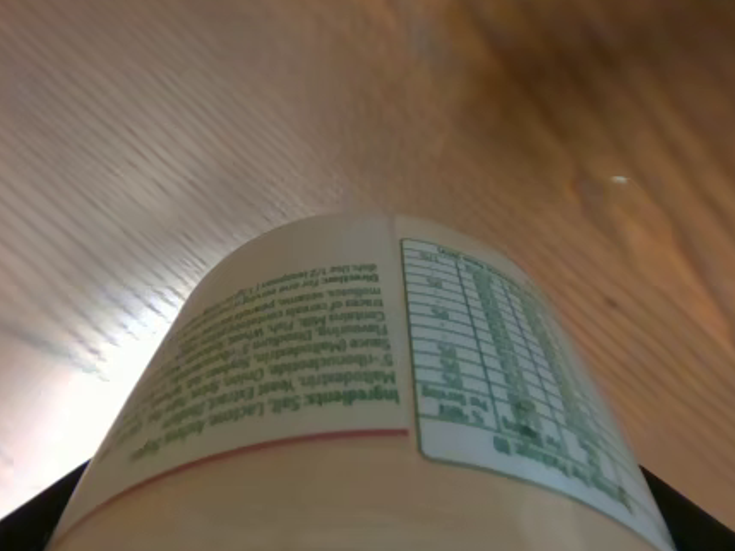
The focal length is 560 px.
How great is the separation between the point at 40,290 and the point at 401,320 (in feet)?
0.69

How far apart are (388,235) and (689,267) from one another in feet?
0.58

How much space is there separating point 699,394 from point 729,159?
0.316 ft

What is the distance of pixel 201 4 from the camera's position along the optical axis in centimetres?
19.0

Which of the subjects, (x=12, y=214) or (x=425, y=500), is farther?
(x=12, y=214)

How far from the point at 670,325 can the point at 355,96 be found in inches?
6.01

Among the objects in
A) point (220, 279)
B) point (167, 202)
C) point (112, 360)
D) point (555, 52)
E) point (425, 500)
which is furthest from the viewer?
point (112, 360)

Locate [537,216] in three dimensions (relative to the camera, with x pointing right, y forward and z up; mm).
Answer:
(63, 211, 22)

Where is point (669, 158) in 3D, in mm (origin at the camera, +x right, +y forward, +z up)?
(109, 203, 42)

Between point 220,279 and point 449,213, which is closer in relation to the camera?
point 220,279

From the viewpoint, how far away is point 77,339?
0.763 ft

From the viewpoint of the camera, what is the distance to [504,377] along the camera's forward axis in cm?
6.7

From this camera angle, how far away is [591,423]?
0.07 metres

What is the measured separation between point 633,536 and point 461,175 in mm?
162

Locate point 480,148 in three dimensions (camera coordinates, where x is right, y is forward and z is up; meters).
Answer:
(0.041, 0.203, 0.046)

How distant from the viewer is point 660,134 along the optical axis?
0.659 ft

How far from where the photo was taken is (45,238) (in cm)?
21.8

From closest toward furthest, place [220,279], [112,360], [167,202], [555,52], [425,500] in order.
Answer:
[425,500], [220,279], [555,52], [167,202], [112,360]

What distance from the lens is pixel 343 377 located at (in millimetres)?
61

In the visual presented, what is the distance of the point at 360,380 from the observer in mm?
61

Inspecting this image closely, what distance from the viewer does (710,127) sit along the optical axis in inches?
7.86

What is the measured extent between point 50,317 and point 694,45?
0.27 metres

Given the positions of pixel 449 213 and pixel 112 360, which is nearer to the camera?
pixel 449 213
